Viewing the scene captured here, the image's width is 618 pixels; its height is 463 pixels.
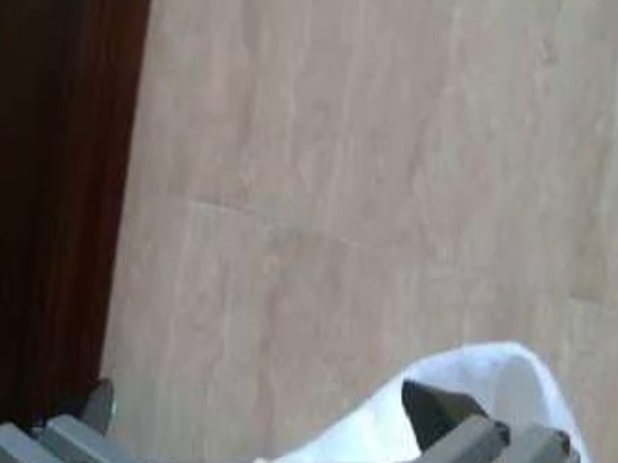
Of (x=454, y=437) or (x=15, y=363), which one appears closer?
(x=454, y=437)

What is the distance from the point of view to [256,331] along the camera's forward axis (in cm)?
53.3

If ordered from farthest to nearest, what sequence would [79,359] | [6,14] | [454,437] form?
[6,14] → [79,359] → [454,437]

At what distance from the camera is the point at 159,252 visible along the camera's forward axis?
1.690 ft

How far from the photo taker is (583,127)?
1.869 ft

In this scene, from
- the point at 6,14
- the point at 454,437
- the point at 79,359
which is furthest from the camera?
the point at 6,14

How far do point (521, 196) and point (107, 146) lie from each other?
0.364 meters

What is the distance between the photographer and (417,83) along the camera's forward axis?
54.1cm

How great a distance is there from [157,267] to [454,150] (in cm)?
27.2

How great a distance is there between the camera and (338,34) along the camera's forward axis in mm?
527

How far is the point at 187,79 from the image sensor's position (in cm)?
50.8

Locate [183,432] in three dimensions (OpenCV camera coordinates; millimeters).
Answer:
(-112, 133, 529)

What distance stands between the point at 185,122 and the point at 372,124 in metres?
0.163

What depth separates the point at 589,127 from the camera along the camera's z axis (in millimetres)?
570

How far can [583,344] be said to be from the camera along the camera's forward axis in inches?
22.91

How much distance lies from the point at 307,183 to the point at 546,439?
38.3 centimetres

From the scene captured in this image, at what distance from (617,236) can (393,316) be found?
0.689 ft

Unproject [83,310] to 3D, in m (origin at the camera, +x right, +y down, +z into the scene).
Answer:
(-0.191, 0.050, 0.490)

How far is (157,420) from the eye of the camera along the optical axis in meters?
0.525

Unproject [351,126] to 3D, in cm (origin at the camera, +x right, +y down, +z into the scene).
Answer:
(3.5, -6.9, 53.4)

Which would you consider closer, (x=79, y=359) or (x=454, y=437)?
(x=454, y=437)

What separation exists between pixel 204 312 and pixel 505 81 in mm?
305
